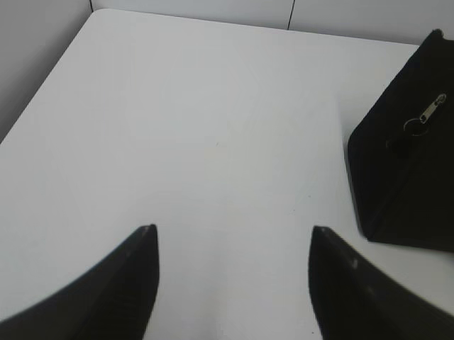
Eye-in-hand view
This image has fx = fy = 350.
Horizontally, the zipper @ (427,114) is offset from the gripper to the right.
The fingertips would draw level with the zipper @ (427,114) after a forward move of 208 mm.
